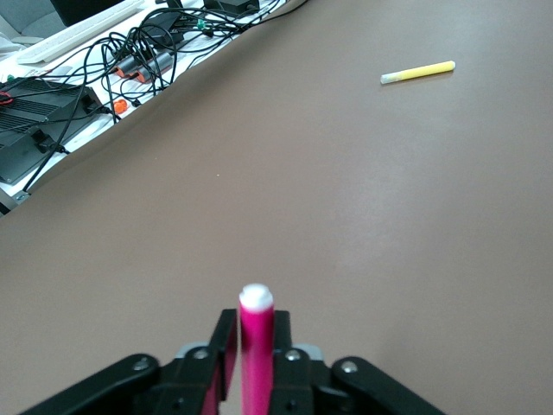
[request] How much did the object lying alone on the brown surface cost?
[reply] Can't tell from the photo.
[request] How far from the surface at x=449, y=387 is the pen at x=257, y=341? I need it in cm. Tell me briefly.
[reply] I'd say 22.7 cm.
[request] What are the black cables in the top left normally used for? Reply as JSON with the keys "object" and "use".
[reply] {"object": "black cables", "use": "carrying power or data between devices"}
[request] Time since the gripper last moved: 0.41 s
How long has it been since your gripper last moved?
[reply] It has been 0.41 s since my gripper last moved.
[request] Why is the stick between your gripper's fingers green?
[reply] It isn't green; it's pink.
